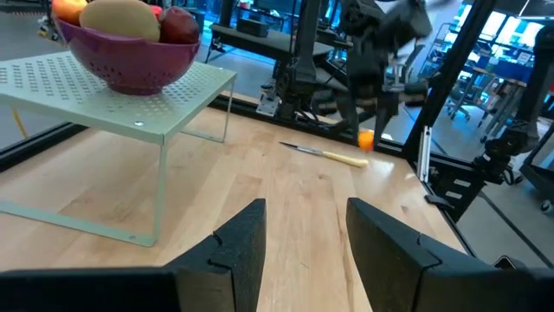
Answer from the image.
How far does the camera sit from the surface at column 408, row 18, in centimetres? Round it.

~42 cm

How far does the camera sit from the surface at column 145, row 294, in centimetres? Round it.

~4 cm

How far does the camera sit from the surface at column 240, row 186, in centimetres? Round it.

~49 cm

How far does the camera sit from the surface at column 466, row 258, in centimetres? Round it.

~6 cm

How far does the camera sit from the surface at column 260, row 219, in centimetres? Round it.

~9 cm

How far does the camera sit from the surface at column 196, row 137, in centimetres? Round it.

~61 cm

